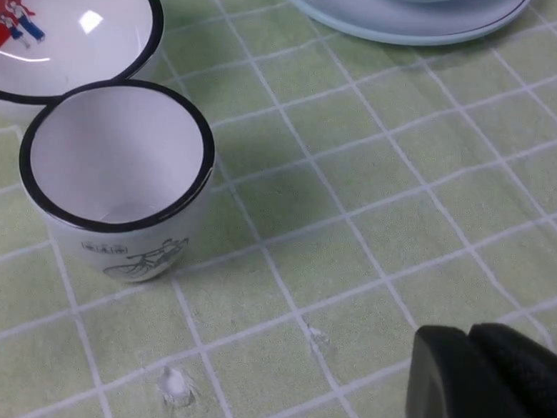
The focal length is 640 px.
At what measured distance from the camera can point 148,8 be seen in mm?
330

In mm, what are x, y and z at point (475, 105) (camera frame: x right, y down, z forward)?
(112, -59, 384)

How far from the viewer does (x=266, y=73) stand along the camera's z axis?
381 mm

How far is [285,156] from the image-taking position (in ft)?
1.147

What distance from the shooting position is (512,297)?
318mm

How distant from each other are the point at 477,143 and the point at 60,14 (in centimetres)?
24.4

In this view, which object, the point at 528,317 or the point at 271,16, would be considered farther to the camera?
the point at 271,16

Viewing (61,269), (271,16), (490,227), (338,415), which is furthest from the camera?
(271,16)

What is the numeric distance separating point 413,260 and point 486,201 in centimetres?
5.6

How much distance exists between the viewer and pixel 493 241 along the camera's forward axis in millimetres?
335

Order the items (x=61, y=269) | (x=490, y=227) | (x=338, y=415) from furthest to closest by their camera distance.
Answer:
(x=490, y=227)
(x=61, y=269)
(x=338, y=415)

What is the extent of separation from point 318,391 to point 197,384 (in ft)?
0.172

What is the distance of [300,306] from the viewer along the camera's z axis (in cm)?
30.3

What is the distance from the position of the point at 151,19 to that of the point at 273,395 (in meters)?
0.194

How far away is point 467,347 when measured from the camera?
0.108 m

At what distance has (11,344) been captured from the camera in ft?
0.912

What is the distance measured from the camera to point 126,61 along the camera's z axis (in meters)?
0.344

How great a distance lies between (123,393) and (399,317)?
130 millimetres

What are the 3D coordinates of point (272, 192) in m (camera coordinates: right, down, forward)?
(-0.003, -0.009, 0.336)

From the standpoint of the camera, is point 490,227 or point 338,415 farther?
point 490,227

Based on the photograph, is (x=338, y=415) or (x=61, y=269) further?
(x=61, y=269)

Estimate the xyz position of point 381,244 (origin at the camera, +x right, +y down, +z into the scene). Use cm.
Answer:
(5.1, 1.8, 32.6)

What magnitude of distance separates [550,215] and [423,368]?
262mm
